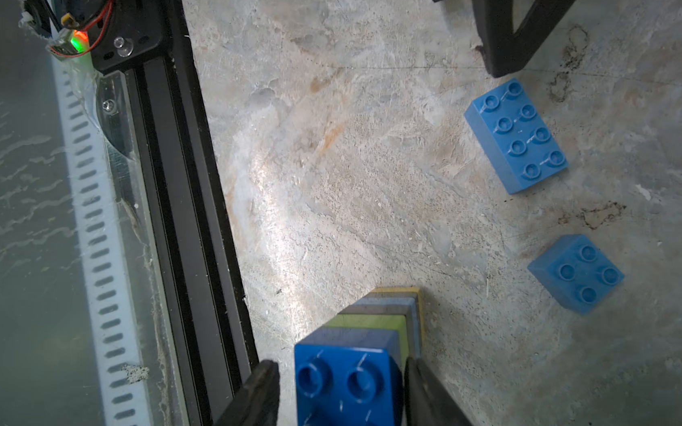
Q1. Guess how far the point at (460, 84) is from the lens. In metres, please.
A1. 0.199 meters

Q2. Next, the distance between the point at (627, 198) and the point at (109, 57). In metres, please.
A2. 0.411 meters

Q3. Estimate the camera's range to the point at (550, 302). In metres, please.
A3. 0.181 meters

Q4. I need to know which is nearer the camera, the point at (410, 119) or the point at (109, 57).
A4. the point at (410, 119)

